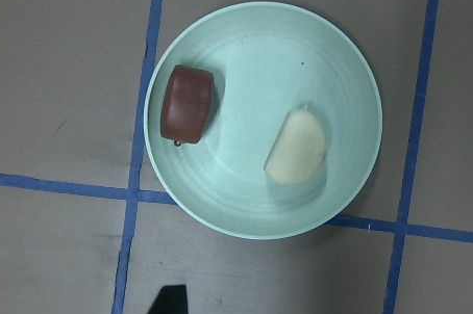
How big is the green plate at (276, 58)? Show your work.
True size: about 20.0 cm
Edge pixels: (144, 120), (381, 120)
Size in the image = 381 - 144 = 237 px
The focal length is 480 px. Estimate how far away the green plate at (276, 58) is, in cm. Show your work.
Distance from the camera = focal length * true size / size in the image = 480 * 20.0 / 237 = 40.5 cm
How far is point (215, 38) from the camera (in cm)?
41.8
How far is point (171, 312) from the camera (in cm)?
12.8
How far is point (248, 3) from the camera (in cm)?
40.4
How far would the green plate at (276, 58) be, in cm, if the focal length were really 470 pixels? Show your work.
Distance from the camera = focal length * true size / size in the image = 470 * 20.0 / 237 = 39.7 cm
